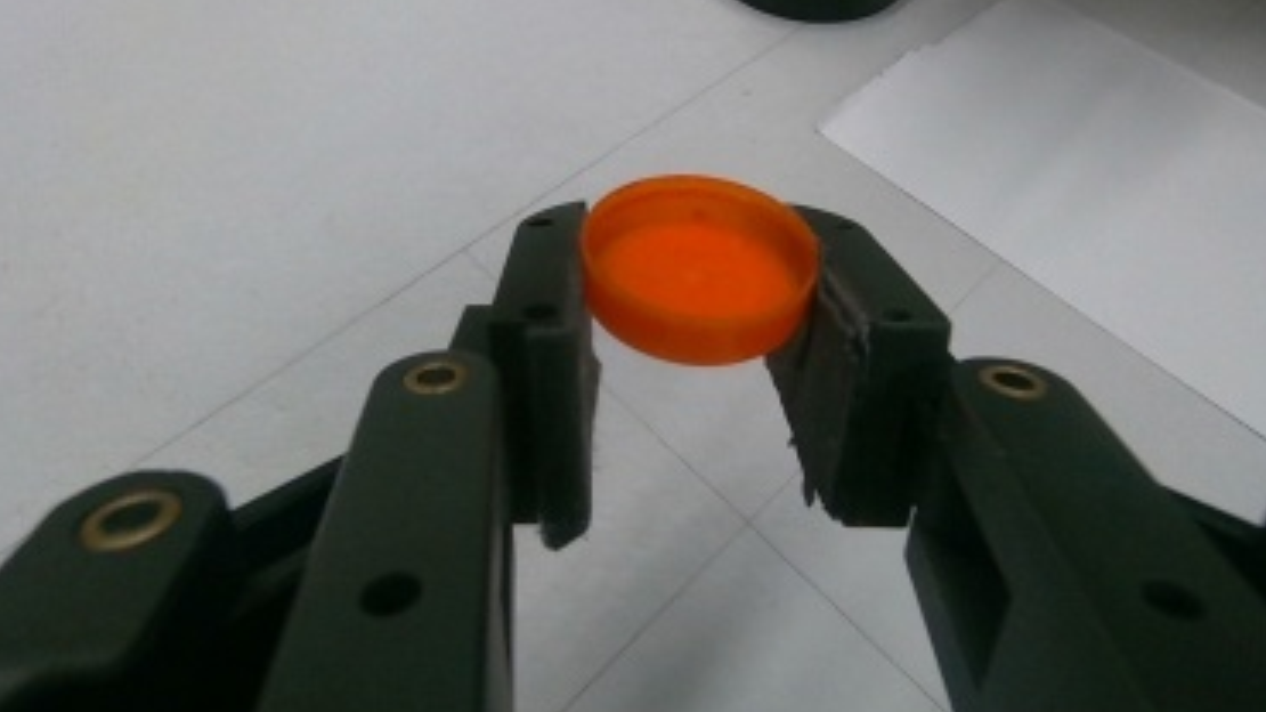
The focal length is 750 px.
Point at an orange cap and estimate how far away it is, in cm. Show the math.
Location: (696, 268)
Edges: (586, 270), (819, 270)
Span in pixels = 819 - 586 = 233 px
True span ~ 3.1 cm
Depth = focal length * true span / span in pixels = 750 * 3.1 / 233 = 10.0 cm
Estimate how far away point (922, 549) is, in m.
0.082
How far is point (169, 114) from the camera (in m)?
0.200
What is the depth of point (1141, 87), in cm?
22.0
